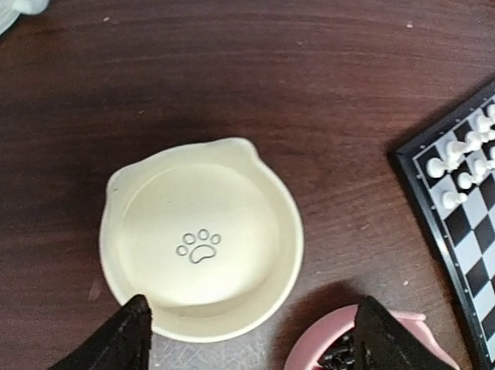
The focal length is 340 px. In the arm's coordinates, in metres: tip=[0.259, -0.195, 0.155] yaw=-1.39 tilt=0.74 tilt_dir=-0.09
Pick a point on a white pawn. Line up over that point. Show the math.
White pawn: pixel (452, 200)
Where the gripper would land: (207, 270)
Offset right in the picture ~ 0.214 m
Offset up in the picture ~ 0.048 m
Picture right, in the arm's axes = (cos(yaw), sin(yaw)) = (cos(-1.39), sin(-1.39)) = (0.180, -0.984)
Picture up, in the arm's axes = (-sin(yaw), cos(yaw)) = (0.984, 0.180)
Move = offset right * picture right + offset up * picture up = 0.214 * (0.180, -0.984) + 0.048 * (0.984, 0.180) = (0.086, -0.202) m
Goal = tip + move = (0.259, -0.195) + (0.086, -0.202) = (0.345, -0.397) m
Length of the move = sqrt(0.086**2 + (-0.202)**2) = 0.220 m
Lined up before the move (within 0.02 m)? 0.220 >= 0.02, so no
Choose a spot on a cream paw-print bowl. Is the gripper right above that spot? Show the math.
Cream paw-print bowl: pixel (202, 235)
Where the gripper would land: (207, 270)
Offset right in the picture ~ -0.004 m
Offset up in the picture ~ 0.025 m
Picture right, in the arm's axes = (cos(yaw), sin(yaw)) = (cos(-1.39), sin(-1.39)) = (0.180, -0.984)
Picture up, in the arm's axes = (-sin(yaw), cos(yaw)) = (0.984, 0.180)
Move = offset right * picture right + offset up * picture up = -0.004 * (0.180, -0.984) + 0.025 * (0.984, 0.180) = (0.024, 0.008) m
Goal = tip + move = (0.259, -0.195) + (0.024, 0.008) = (0.283, -0.187) m
Length of the move = sqrt(0.024**2 + 0.008**2) = 0.025 m
Lined up (within 0.02 m)? 0.025 >= 0.02, so no
